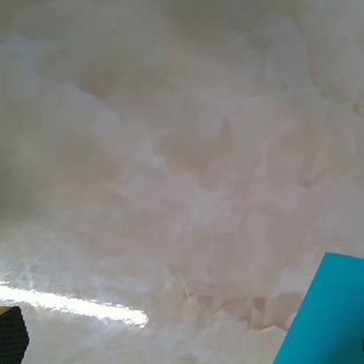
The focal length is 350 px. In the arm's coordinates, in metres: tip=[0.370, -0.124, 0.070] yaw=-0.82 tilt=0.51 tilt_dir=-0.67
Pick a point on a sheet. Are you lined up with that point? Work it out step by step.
Sheet: at (349, 329)
Spot straight below the gripper: (127, 239)
Gap right in the picture ≈ 0.154 m
Gap up in the picture ≈ -0.111 m
Picture right, in the arm's axes = (cos(yaw), sin(yaw)) = (cos(-0.82), sin(-0.82)) = (0.682, -0.731)
Picture up, in the arm's axes = (-sin(yaw), cos(yaw)) = (0.731, 0.682)
Move = gap right × picture right + gap up × picture up = 0.154 × (0.682, -0.731) + (-0.111) × (0.731, 0.682) = (0.024, -0.188) m
New position = tip + move = (0.370, -0.124) + (0.024, -0.188) = (0.394, -0.312) m
Distance to move = √(0.024² + (-0.188)²) = 0.190 m
Lined up (within 0.02 m)? 0.190 ≥ 0.02, so no
